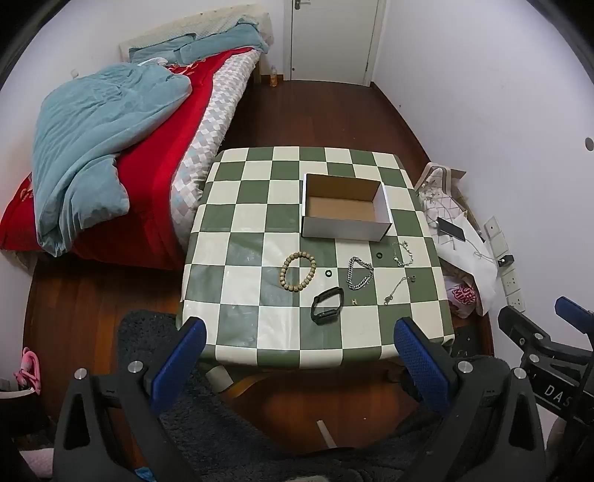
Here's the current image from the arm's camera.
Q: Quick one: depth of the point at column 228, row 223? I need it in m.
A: 0.498 m
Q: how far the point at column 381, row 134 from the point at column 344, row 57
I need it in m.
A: 1.122 m
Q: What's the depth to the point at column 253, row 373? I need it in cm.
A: 45.5 cm
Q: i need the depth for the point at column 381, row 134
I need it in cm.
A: 146.0 cm
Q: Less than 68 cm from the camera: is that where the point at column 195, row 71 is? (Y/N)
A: N
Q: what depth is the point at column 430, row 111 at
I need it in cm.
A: 110.8 cm
